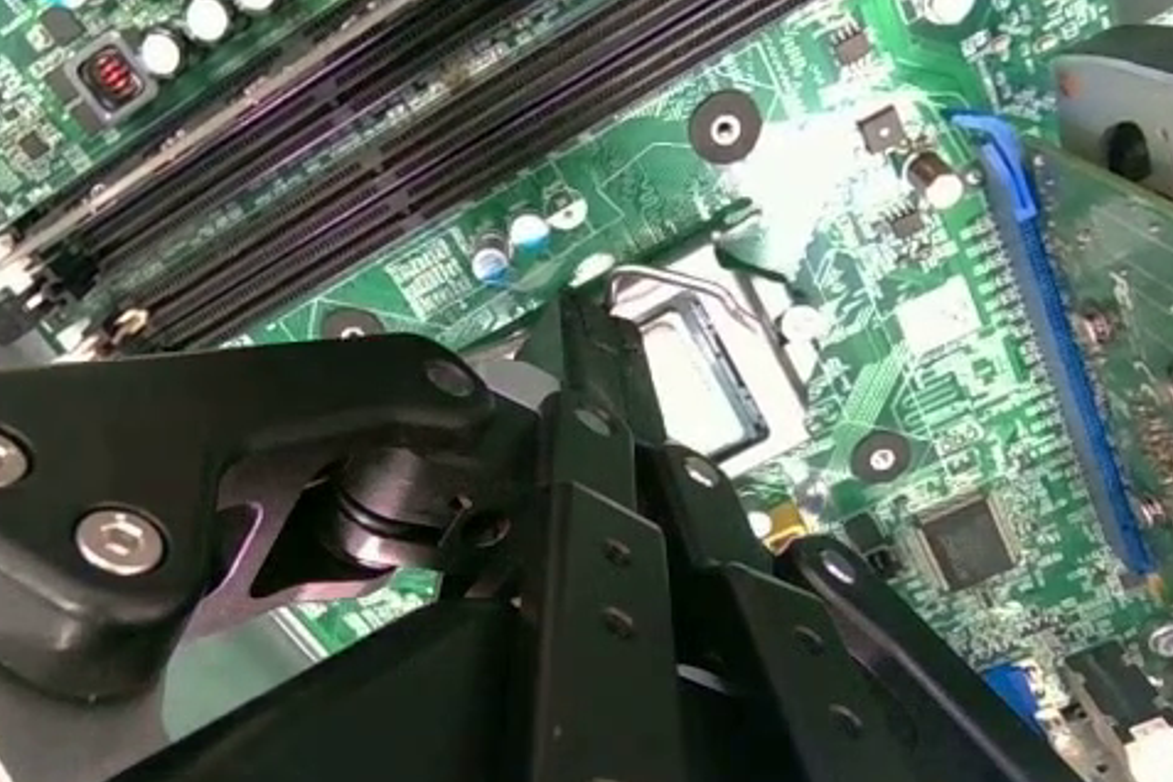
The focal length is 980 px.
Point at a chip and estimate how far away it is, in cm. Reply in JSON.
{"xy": [965, 537], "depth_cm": 20.1}
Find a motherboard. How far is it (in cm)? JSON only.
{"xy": [495, 75], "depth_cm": 15.4}
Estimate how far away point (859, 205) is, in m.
0.17
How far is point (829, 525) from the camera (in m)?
0.20
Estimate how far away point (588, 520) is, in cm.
9.6
